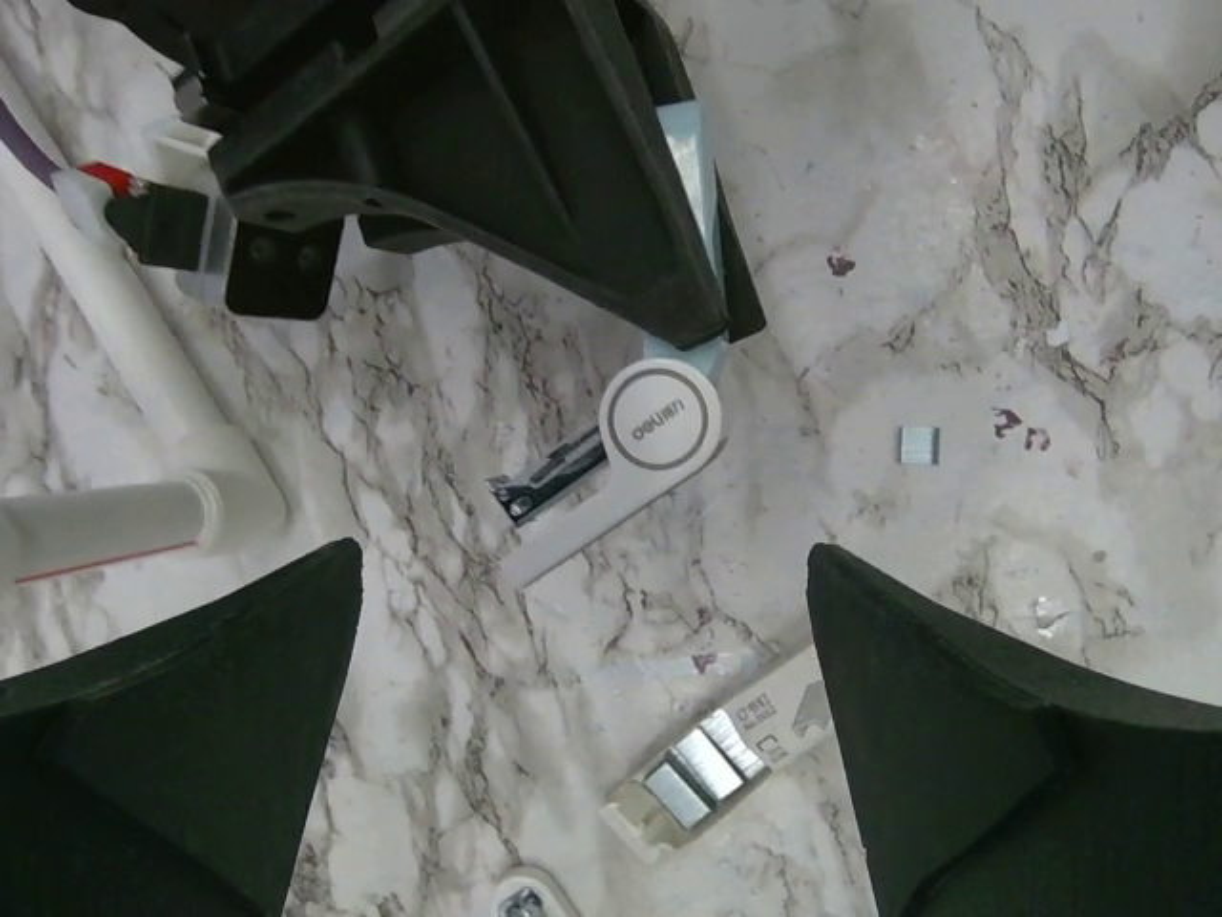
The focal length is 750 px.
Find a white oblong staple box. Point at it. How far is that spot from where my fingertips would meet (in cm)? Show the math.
Where the fingertips would meet: at (583, 562), depth ≈ 14.9 cm
White oblong staple box: at (774, 721), depth ≈ 25.4 cm
Forward = object depth − fingertip depth = 25.4 − 14.9 = 10.5 cm
Right of the fingertips ≈ 6.0 cm
Down from the fingertips ≈ 6.7 cm
Distance = √(forward² + right² + down²) = √(10.5² + 6.0² + 6.7²) = 13.8 cm
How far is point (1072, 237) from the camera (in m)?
0.252
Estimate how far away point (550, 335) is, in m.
0.290
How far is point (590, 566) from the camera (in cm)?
28.8
